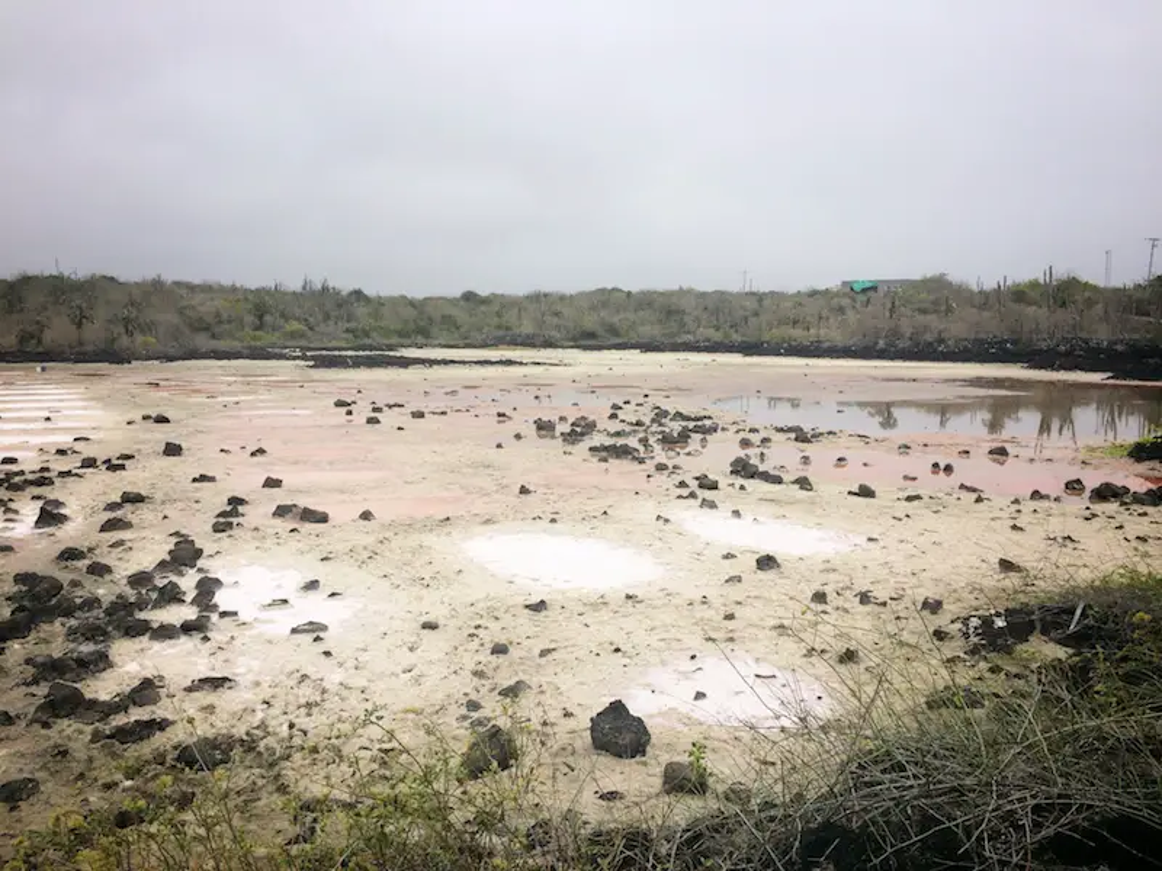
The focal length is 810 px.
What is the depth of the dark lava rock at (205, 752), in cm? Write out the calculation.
Edges: (173, 757), (234, 750)
True size ≈ 34.4 cm
Size in the image = √((234 − 173)² + (757 − 750)²) = 61 px
Depth = focal length × true size ÷ size in the image = 810 × 34.4 ÷ 61 = 456.8 cm
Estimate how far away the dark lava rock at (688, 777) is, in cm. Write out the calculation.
Edges: (662, 777), (708, 777)
True size ≈ 23.7 cm
Size in the image = 708 − 662 = 46 px
Depth = focal length × true size ÷ size in the image = 810 × 23.7 ÷ 46 = 417.3 cm
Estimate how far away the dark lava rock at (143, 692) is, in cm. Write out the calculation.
Edges: (125, 695), (161, 695)
True size ≈ 22.8 cm
Size in the image = 161 − 125 = 36 px
Depth = focal length × true size ÷ size in the image = 810 × 22.8 ÷ 36 = 513.0 cm
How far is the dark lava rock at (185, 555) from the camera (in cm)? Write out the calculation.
Edges: (167, 552), (203, 552)
True size ≈ 34.8 cm
Size in the image = 203 − 167 = 36 px
Depth = focal length × true size ÷ size in the image = 810 × 34.8 ÷ 36 = 783.0 cm
